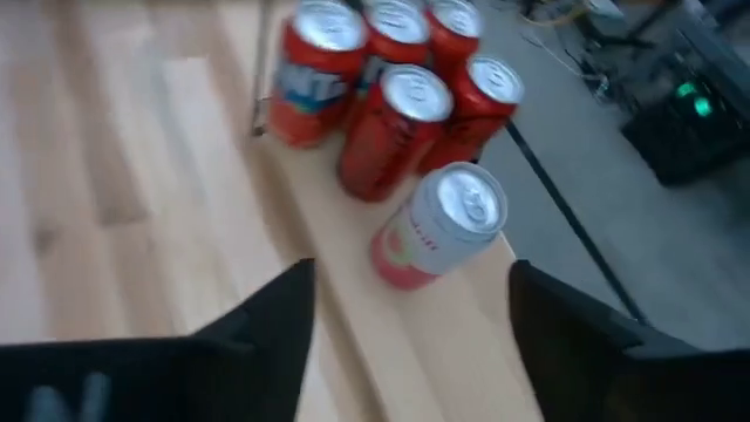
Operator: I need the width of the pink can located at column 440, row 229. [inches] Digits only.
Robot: 2.4
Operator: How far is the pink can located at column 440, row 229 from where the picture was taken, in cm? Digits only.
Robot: 25.3
